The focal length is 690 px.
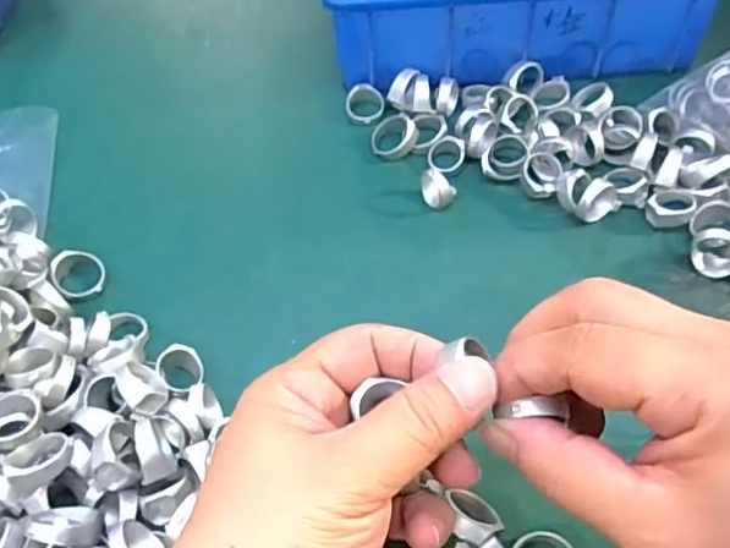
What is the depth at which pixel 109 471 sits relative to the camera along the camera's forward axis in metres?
0.263

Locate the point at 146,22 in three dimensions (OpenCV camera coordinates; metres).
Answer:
(-0.158, -0.181, 0.496)

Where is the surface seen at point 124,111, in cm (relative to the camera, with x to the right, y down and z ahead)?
(-15.2, -10.3, 43.5)

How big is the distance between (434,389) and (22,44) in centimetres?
44.0

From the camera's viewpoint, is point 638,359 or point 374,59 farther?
point 374,59

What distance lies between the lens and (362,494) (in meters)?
0.184

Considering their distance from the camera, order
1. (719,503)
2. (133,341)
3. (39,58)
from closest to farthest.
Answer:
1. (719,503)
2. (133,341)
3. (39,58)

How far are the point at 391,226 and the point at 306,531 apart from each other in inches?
8.58

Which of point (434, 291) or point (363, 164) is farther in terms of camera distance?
point (363, 164)

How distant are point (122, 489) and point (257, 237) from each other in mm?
153

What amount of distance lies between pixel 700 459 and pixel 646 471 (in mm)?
19

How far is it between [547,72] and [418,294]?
17.4 cm

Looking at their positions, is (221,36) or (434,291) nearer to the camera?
(434,291)

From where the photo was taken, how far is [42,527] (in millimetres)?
245

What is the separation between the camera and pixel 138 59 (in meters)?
0.470

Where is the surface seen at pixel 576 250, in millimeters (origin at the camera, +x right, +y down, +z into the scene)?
(110, -12, 357)

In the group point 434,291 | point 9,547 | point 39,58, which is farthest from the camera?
point 39,58

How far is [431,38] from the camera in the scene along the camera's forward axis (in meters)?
0.404

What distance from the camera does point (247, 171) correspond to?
403 millimetres

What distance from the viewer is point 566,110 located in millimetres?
403

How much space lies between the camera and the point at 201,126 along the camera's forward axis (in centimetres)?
42.8

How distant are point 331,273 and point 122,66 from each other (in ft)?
0.754

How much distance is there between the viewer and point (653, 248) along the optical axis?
35.4 cm
